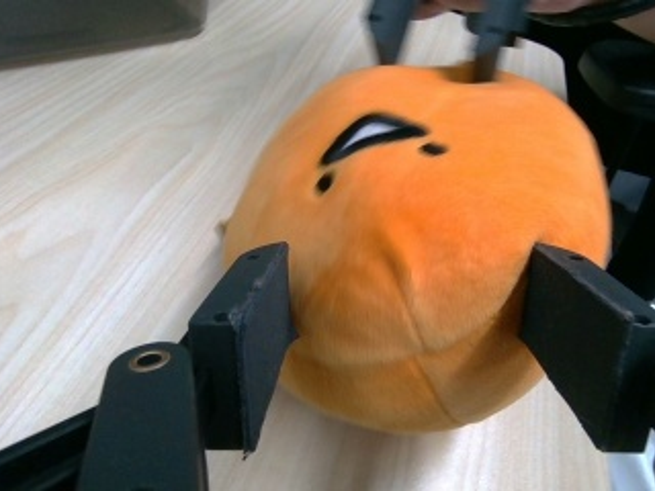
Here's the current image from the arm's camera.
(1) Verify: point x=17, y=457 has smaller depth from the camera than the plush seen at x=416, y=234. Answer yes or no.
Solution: Yes.
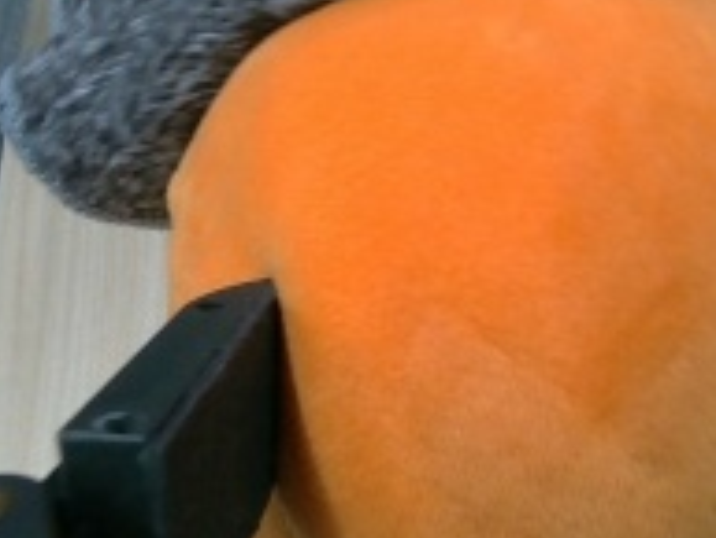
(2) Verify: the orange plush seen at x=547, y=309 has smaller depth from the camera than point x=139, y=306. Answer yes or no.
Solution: Yes.
